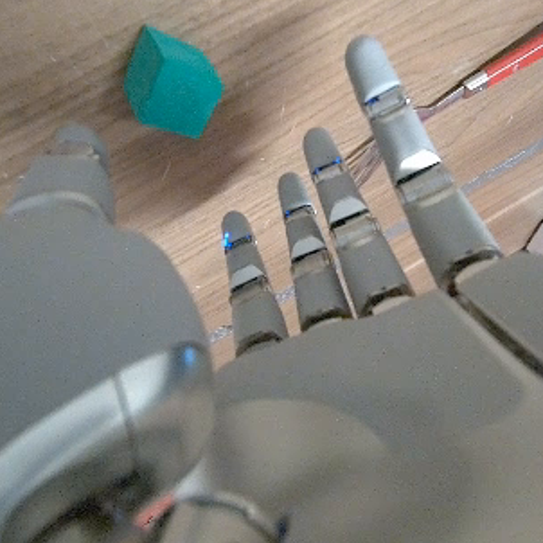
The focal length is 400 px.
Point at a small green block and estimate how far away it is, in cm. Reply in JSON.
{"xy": [171, 76], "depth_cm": 14.7}
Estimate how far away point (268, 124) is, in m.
0.215
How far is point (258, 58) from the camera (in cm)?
18.5
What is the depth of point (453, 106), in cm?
28.4
